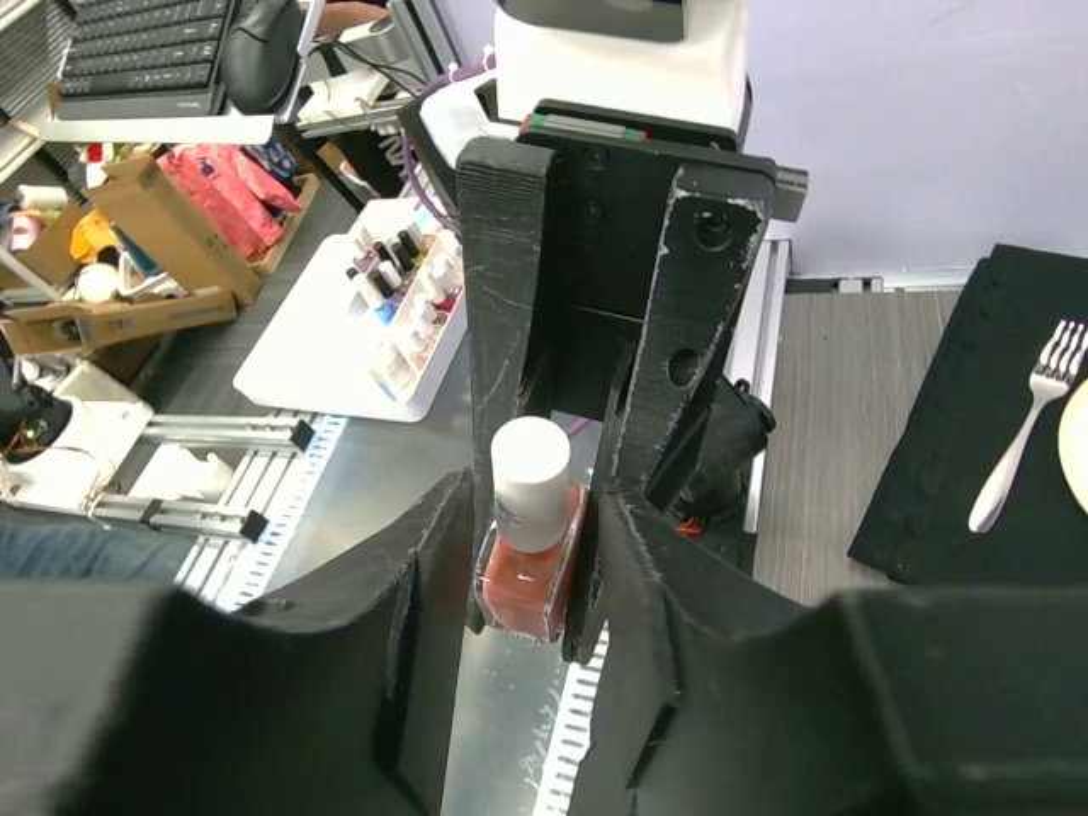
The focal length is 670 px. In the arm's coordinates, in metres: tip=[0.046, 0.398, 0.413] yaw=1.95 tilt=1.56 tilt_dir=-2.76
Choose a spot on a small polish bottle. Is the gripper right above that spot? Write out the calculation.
Small polish bottle: pixel (531, 544)
Going straight down, the gripper lands at: (534, 487)
Offset right in the picture ≈ -0.002 m
Offset up in the picture ≈ -0.012 m
Picture right, in the arm's axes = (cos(yaw), sin(yaw)) = (cos(1.95), sin(1.95)) = (-0.370, 0.929)
Picture up, in the arm's axes = (-sin(yaw), cos(yaw)) = (-0.929, -0.370)
Move = offset right * picture right + offset up * picture up = -0.002 * (-0.370, 0.929) + (-0.012) * (-0.929, -0.370) = (0.012, 0.003) m
New position = tip + move = (0.046, 0.398) + (0.012, 0.003) = (0.058, 0.401) m
Distance to move = sqrt(0.012^2 + 0.003^2) = 0.012 m
Lined up (within 0.02 m)? 0.012 < 0.02, so yes
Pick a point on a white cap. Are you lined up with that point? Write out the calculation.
White cap: pixel (531, 446)
Going straight down, the gripper lands at: (534, 487)
Offset right in the picture ≈ 0.006 m
Offset up in the picture ≈ -0.004 m
Picture right, in the arm's axes = (cos(yaw), sin(yaw)) = (cos(1.95), sin(1.95)) = (-0.370, 0.929)
Picture up, in the arm's axes = (-sin(yaw), cos(yaw)) = (-0.929, -0.370)
Move = offset right * picture right + offset up * picture up = 0.006 * (-0.370, 0.929) + (-0.004) * (-0.929, -0.370) = (0.001, 0.007) m
New position = tip + move = (0.046, 0.398) + (0.001, 0.007) = (0.047, 0.405) m
Distance to move = sqrt(0.001^2 + 0.007^2) = 0.007 m
Lined up (within 0.02 m)? 0.007 < 0.02, so yes
